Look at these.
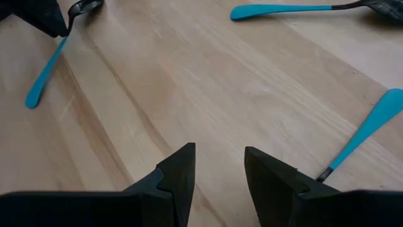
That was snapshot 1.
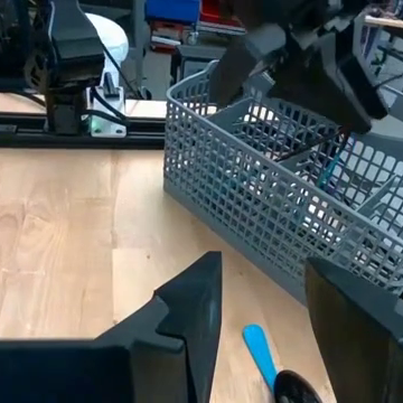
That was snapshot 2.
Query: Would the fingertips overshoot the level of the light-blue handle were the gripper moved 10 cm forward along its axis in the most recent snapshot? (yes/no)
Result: no
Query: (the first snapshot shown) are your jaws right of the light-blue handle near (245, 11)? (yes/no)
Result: no
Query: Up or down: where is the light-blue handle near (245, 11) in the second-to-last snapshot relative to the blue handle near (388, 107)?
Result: up
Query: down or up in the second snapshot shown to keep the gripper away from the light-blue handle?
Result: up
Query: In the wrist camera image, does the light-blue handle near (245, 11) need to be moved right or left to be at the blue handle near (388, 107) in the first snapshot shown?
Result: right
